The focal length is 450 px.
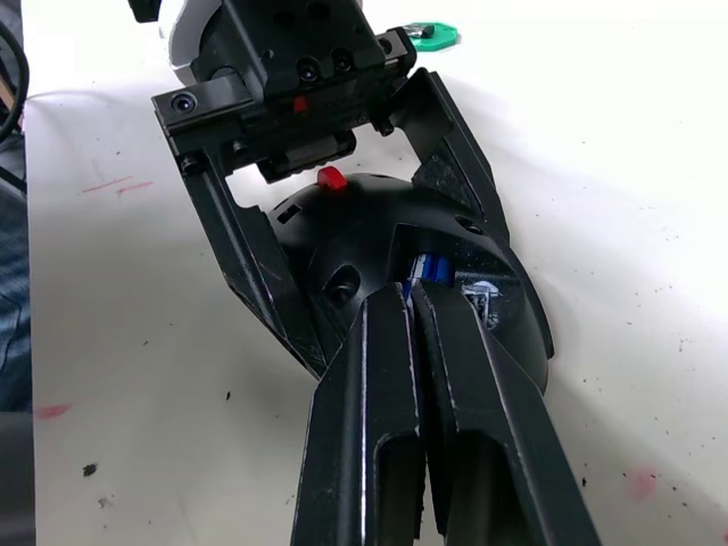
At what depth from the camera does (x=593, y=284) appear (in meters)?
0.137

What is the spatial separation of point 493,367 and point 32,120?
309 mm

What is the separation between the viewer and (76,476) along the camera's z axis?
0.364 feet

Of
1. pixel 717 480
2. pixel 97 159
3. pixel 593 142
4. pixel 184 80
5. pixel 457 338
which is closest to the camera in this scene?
pixel 457 338

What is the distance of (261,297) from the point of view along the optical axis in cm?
11.1

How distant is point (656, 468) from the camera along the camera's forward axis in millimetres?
100

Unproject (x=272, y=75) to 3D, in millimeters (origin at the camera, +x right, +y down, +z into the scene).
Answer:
(-22, -49, 110)

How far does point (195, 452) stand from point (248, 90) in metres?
0.094

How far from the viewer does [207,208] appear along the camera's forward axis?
11.7cm

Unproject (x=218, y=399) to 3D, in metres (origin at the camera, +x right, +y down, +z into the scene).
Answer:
(-0.038, 0.034, 0.119)

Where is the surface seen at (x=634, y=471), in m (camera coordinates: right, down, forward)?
(0.063, 0.046, 0.100)

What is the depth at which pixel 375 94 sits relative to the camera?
13.7cm

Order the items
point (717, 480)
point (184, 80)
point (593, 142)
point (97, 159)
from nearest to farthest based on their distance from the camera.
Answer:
point (717, 480) → point (184, 80) → point (593, 142) → point (97, 159)

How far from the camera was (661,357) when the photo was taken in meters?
0.119

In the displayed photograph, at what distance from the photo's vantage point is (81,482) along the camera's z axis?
0.109 meters

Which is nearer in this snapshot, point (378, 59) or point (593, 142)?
point (378, 59)

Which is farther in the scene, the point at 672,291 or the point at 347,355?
the point at 672,291

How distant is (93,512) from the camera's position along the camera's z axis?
0.342 ft

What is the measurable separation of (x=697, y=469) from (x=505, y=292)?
5.8cm

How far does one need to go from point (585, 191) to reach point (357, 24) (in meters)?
0.104

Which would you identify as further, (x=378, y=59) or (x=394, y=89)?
(x=394, y=89)

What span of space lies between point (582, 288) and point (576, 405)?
4.0cm

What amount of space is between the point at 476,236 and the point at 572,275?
4.2 centimetres
